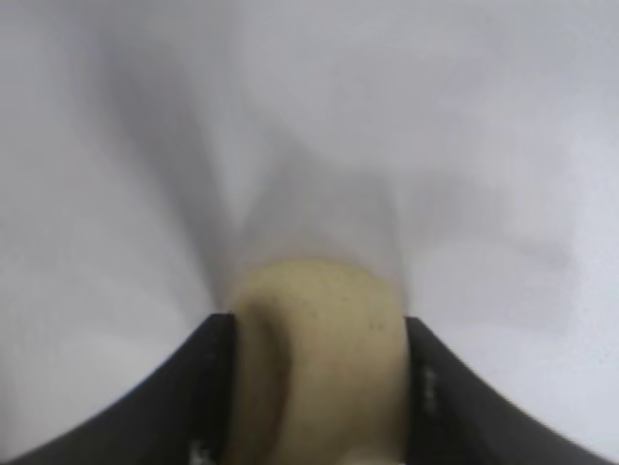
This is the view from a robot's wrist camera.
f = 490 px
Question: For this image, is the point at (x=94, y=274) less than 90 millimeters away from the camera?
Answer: nope

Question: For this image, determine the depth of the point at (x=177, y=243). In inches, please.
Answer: approximately 5.4 inches

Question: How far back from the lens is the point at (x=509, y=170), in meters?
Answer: approximately 0.119 meters

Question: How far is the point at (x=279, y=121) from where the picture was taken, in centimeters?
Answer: approximately 12.5 centimeters

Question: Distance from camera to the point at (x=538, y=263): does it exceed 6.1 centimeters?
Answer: yep

